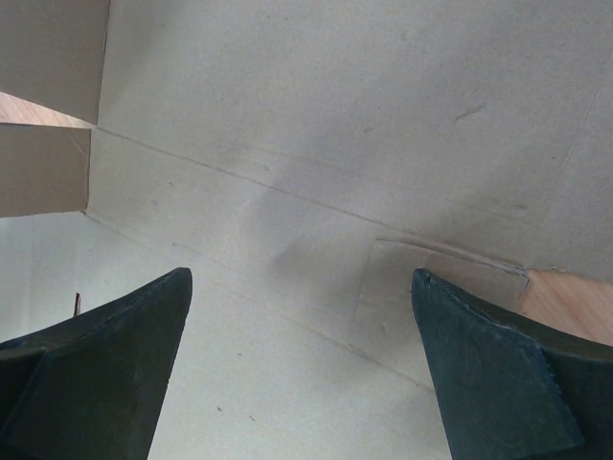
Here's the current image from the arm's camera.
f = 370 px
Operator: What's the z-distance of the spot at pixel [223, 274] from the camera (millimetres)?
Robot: 198 mm
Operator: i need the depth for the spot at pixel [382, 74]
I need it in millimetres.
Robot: 148 mm
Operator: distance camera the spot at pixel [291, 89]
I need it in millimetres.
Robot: 167 mm
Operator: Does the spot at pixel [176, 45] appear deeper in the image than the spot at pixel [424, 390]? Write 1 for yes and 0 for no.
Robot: 1
